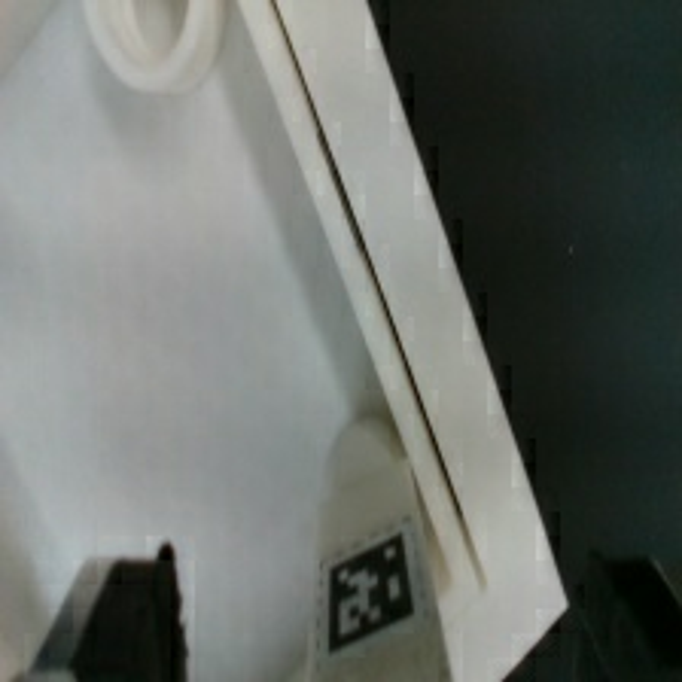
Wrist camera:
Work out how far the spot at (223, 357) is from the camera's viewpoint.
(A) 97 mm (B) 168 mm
B
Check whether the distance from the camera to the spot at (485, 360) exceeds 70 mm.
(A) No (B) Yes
B
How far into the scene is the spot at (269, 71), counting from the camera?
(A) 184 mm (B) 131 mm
B
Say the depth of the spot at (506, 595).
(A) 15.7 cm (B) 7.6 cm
A
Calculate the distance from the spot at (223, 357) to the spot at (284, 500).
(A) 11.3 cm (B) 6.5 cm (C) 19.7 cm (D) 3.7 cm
D
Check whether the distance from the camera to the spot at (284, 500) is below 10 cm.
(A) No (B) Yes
A
